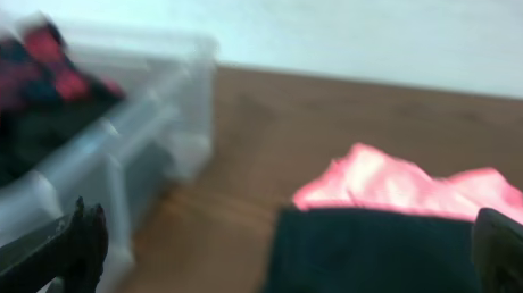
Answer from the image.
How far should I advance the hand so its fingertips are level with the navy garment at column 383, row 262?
Around 4.3 inches to go.

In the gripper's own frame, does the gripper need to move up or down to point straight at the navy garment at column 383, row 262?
Shift down.

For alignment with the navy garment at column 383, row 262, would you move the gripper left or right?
That's right.

